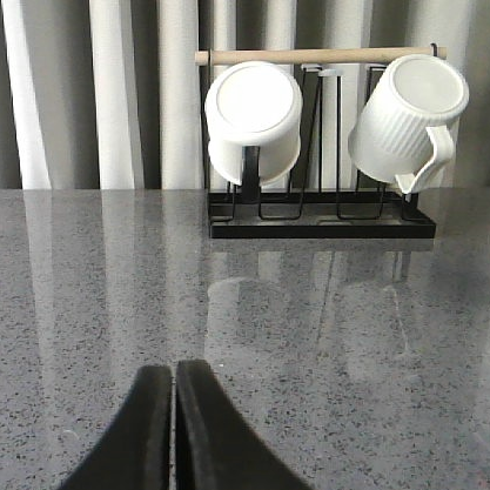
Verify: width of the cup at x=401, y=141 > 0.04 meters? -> Yes
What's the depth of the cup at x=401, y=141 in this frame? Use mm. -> 524 millimeters
